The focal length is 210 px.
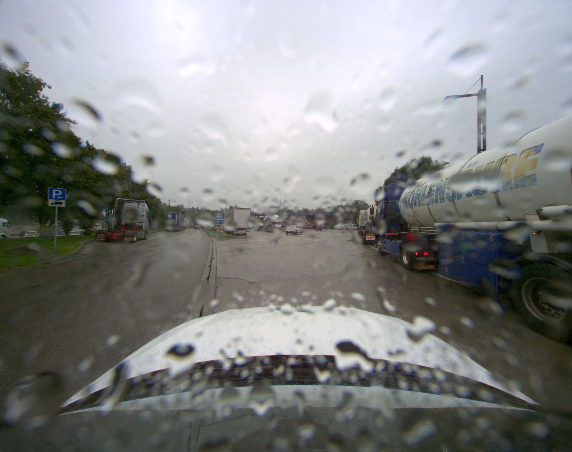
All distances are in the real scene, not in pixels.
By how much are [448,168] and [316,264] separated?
5.05 meters

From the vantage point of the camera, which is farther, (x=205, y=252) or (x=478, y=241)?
(x=205, y=252)

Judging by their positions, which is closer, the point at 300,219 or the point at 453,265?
the point at 453,265

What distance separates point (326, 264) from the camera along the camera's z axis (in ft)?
27.2

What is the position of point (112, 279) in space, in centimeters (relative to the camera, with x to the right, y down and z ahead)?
(-498, 151, 600)

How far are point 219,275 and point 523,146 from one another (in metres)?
7.31

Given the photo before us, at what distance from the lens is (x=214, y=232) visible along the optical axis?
31.3 m

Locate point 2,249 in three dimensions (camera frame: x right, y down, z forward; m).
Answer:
(-14.39, 1.24, 10.70)

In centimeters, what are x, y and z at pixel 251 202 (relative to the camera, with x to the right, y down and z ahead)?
(-580, -333, 3194)

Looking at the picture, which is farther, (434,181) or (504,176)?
(434,181)

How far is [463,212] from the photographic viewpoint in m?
5.00

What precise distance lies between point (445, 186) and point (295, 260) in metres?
5.75

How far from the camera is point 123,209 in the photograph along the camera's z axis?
67.9 ft

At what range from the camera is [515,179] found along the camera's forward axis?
3581 millimetres

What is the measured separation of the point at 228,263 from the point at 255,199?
2434cm

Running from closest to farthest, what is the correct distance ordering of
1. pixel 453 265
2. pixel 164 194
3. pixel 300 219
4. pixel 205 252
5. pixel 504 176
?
1. pixel 504 176
2. pixel 453 265
3. pixel 205 252
4. pixel 164 194
5. pixel 300 219

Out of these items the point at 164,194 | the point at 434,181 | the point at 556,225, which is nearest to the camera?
the point at 556,225

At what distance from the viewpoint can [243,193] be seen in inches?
1233

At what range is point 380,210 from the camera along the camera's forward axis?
36.5ft

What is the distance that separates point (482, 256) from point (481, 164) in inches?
74.0

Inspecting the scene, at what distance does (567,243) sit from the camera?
128 inches

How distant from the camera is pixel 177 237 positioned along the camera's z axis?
45.6m

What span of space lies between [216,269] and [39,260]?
26.2 feet
